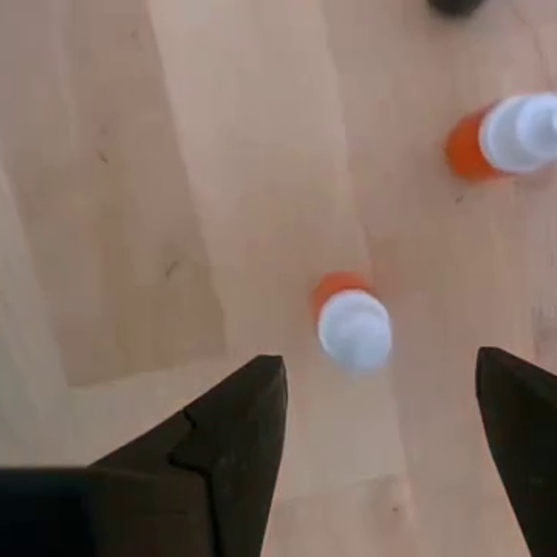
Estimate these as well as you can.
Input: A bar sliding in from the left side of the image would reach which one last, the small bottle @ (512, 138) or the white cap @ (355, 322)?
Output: the small bottle
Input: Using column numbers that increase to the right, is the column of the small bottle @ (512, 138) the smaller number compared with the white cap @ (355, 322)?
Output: no
